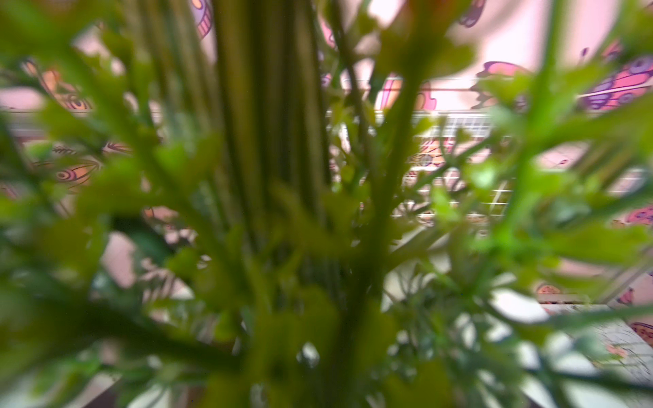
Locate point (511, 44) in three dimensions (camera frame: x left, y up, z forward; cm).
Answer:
(-26.1, 19.3, 30.4)

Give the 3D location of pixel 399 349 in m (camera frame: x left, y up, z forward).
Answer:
(-0.030, -0.051, 0.083)

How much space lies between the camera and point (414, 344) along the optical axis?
3.36 inches

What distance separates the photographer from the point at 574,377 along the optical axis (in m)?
0.084

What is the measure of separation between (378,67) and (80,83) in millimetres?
63

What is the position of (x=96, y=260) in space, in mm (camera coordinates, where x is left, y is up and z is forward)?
(58, -15, 61)

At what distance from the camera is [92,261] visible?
60 millimetres

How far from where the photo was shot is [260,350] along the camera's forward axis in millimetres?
68

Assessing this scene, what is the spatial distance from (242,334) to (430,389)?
5.7cm

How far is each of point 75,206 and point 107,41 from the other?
37 mm

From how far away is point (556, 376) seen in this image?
0.265ft

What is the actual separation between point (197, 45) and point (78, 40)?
26 mm

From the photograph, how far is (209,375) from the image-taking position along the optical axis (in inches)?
2.64

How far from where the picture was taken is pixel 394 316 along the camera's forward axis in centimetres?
7.7

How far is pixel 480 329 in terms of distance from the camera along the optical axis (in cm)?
8.4

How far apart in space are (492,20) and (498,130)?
353mm

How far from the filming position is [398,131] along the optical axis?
0.057 meters
